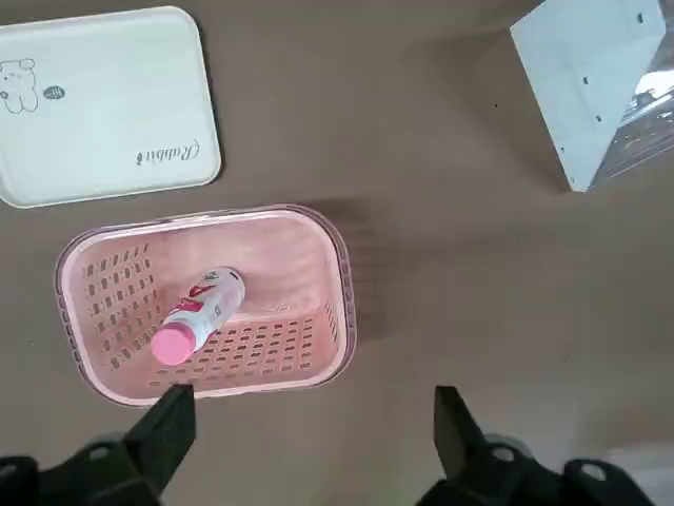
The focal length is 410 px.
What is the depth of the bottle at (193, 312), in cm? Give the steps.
Physical span ≈ 4.9 cm
Edge pixels: (181, 301), (214, 331)
Span in pixels = sqrt((214 - 181)^2 + (331 - 301)^2) = 45 px
Distance from the camera = focal length * physical span / span in pixels = 410 * 4.9 / 45 = 44.6 cm
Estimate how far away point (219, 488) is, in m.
0.665
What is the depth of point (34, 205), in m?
0.557
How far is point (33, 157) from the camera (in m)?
0.544
